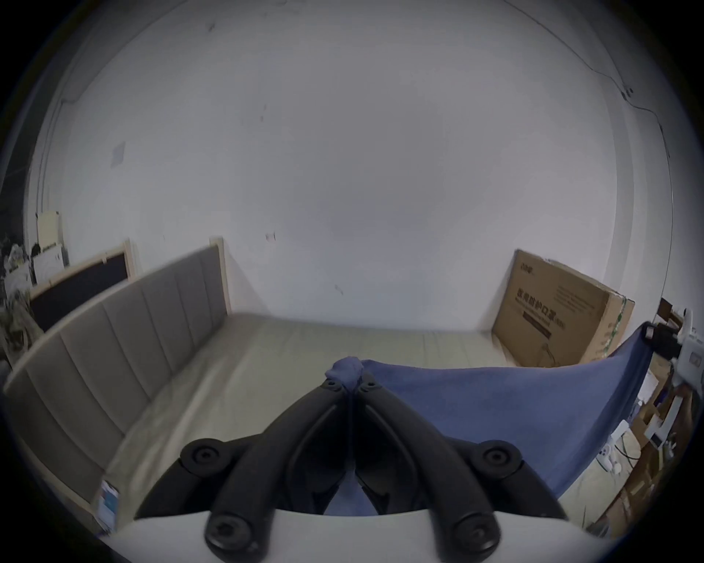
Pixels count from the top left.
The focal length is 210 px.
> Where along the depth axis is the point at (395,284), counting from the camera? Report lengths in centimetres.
97.6 centimeters
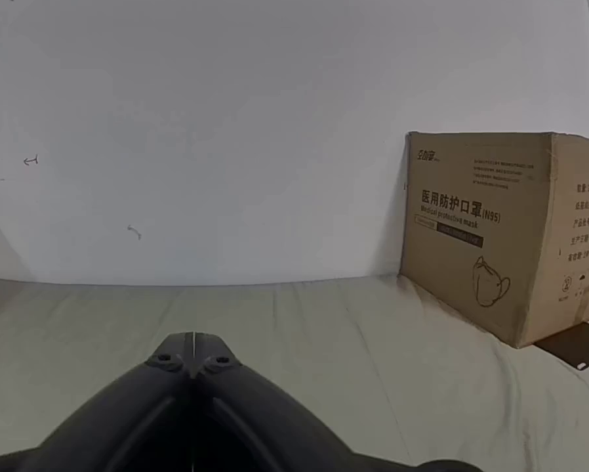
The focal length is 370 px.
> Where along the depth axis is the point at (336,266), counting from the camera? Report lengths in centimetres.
130.9 centimeters
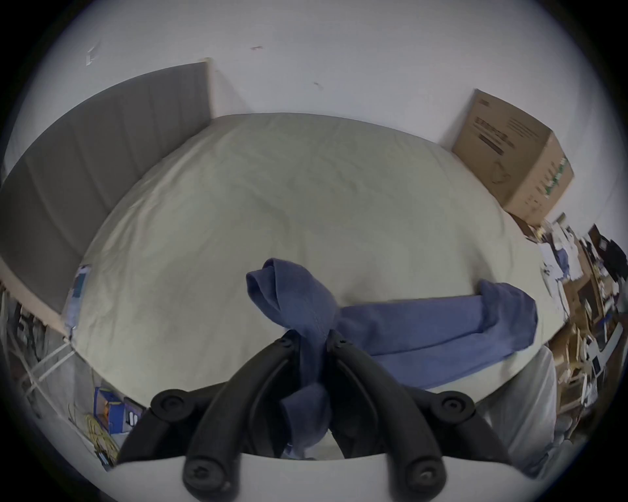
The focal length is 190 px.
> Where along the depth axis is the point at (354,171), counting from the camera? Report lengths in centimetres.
46.6 centimeters
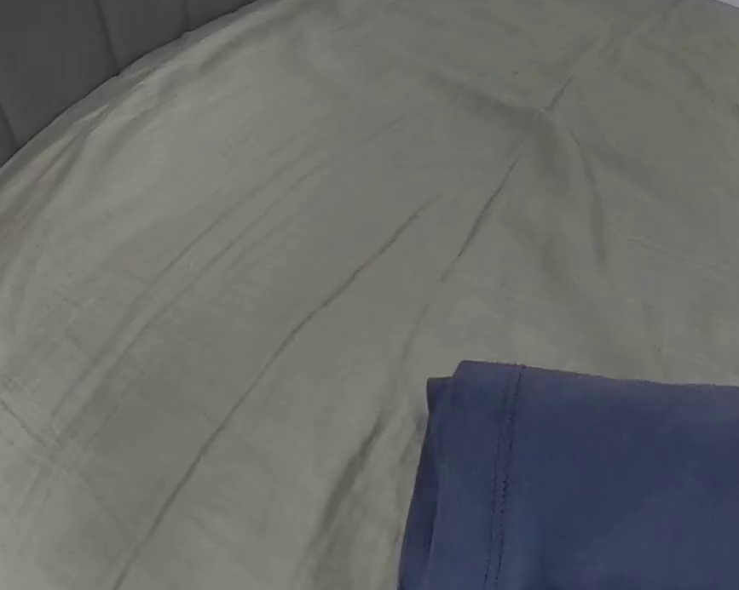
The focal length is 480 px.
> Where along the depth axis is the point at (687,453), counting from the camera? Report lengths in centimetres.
10.7 centimeters
